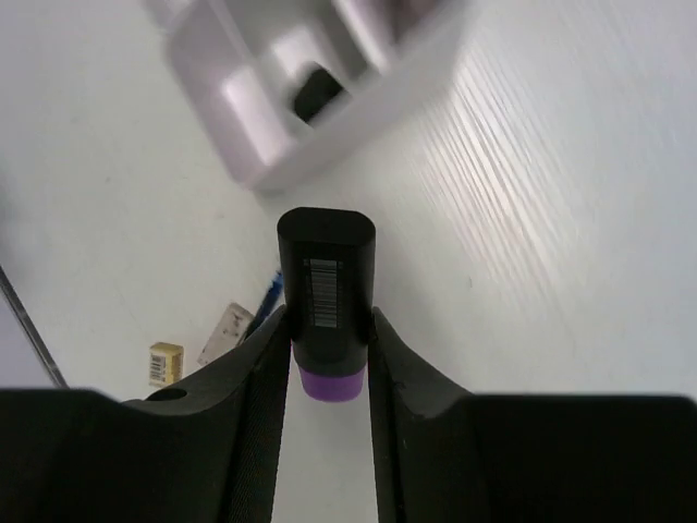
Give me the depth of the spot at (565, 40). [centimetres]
Around 26.6 cm

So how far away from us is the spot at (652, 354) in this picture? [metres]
Around 0.279 m

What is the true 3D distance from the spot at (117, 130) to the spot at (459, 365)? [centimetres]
Around 31.5 cm

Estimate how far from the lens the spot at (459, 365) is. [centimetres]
Around 30.4 cm

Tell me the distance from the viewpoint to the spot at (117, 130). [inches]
Around 12.9 in

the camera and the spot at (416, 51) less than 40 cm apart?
Yes

